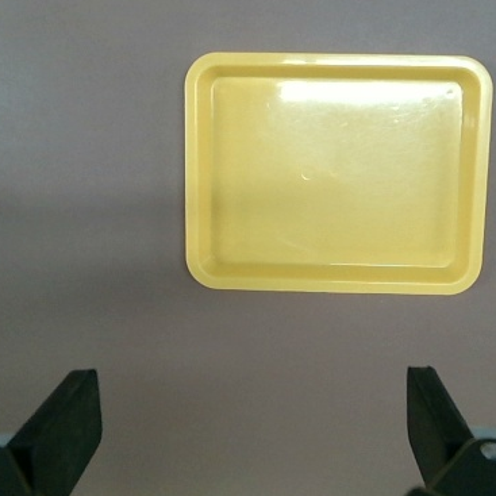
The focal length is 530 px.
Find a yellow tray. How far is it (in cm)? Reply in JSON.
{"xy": [337, 165], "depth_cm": 60.0}
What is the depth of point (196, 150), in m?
0.581
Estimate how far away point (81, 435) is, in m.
0.136
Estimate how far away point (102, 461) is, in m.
0.655
